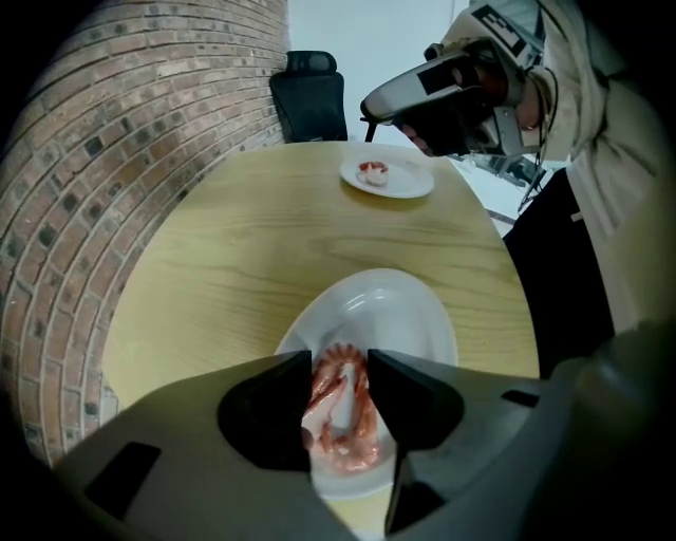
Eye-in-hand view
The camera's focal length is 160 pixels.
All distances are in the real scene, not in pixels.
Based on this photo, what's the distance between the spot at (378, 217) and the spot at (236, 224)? About 0.193 metres, straight-line.
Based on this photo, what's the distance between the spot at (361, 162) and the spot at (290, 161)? About 0.151 metres, straight-line.
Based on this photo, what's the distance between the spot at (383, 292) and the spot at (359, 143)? About 0.403 metres, straight-line.
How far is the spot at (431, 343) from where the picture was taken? 0.106 metres, roughly.
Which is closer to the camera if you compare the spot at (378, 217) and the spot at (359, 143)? The spot at (378, 217) is nearer.
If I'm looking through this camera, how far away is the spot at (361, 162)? Its depth is about 0.256 metres.
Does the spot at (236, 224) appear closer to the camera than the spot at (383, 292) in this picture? Nope.
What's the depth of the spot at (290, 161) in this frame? It's roughly 0.289 metres from the lens.
